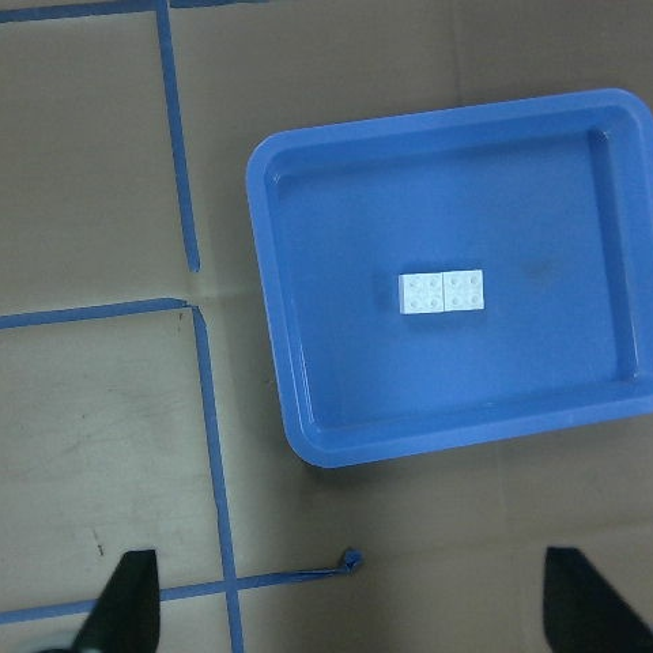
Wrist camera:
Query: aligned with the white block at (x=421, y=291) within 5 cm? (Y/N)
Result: N
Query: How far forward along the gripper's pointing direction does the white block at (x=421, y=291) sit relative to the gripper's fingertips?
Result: 35.6 cm along the approach axis.
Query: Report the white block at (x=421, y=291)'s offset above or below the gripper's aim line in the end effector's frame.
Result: Go 5.0 cm up.
